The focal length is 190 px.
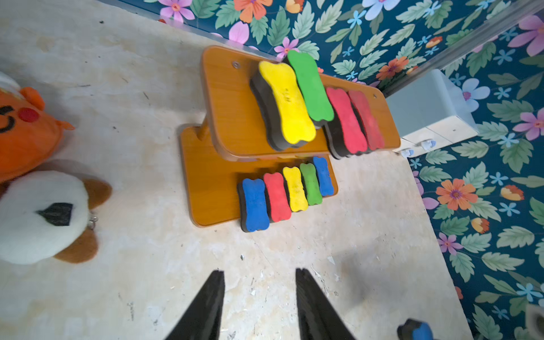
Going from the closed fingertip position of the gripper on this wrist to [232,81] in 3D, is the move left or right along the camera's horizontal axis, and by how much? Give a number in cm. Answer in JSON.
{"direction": "left", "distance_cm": 2.6}

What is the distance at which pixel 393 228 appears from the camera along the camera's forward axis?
0.484 meters

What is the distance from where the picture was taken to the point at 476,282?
0.552 m

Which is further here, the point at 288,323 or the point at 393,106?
the point at 393,106

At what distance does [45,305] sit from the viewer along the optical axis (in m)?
0.170

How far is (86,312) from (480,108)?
2.983ft

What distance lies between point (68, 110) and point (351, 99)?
1.073 feet

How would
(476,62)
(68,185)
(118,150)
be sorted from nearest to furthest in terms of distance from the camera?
(68,185), (118,150), (476,62)

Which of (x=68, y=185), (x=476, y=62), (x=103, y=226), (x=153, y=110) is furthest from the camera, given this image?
(x=476, y=62)

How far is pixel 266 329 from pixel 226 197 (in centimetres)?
17.8

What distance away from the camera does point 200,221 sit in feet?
0.807

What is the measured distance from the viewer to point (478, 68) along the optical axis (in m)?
0.538

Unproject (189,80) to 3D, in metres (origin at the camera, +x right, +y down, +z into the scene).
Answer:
(-0.121, -0.139, 0.310)

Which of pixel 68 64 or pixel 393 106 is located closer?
pixel 68 64

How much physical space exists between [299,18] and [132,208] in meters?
0.447

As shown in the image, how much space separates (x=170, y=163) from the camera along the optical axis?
0.845ft

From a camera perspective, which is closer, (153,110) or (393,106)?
(153,110)

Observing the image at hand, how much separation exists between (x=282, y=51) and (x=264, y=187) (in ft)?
1.133

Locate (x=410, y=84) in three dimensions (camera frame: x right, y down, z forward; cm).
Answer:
(40.4, -22.3, 51.9)

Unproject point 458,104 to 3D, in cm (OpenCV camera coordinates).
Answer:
(49.0, -15.6, 47.4)

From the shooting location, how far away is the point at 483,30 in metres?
0.511

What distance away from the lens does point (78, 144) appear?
21.4 cm

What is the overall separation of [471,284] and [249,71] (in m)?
0.838

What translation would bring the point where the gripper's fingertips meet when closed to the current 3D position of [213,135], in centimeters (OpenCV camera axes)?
(-3.9, -7.6, 5.0)

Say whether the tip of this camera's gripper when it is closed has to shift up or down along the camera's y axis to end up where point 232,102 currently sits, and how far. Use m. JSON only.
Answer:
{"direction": "up", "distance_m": 0.103}

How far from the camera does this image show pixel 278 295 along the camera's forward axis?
280 millimetres

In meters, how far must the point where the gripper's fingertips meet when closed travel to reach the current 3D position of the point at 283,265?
0.224
